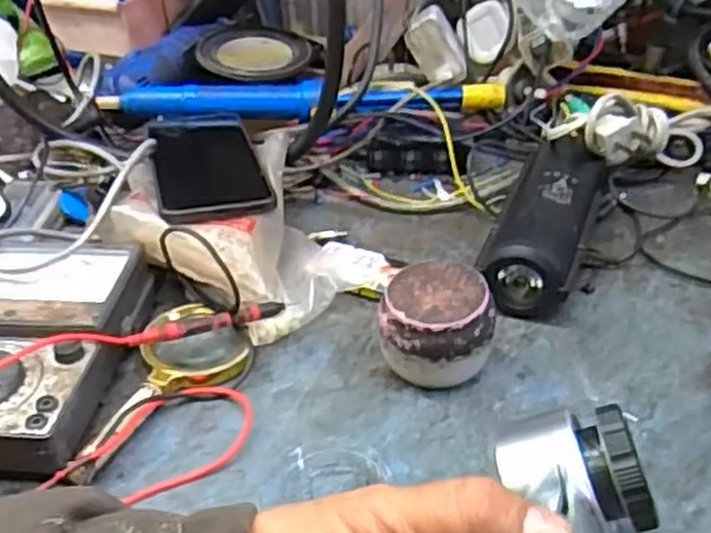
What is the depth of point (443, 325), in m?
0.415
